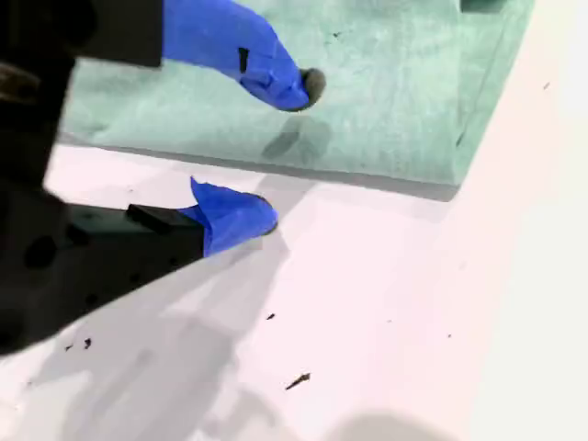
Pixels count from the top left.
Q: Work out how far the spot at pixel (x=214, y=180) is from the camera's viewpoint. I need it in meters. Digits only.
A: 0.175
